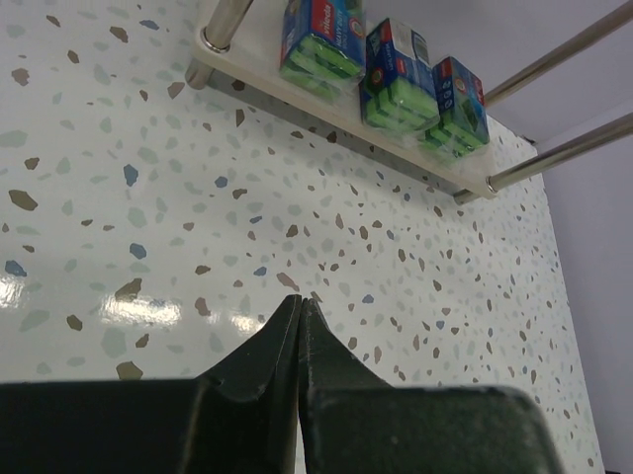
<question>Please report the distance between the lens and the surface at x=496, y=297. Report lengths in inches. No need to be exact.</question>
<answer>25in</answer>
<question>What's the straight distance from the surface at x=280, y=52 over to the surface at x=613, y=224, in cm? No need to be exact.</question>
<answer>77cm</answer>
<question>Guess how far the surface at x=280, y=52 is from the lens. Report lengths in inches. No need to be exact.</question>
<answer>17in</answer>
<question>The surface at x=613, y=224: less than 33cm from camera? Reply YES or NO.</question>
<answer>NO</answer>
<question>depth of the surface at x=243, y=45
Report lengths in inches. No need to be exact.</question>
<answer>16in</answer>
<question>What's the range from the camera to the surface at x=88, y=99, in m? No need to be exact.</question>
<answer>0.35m</answer>
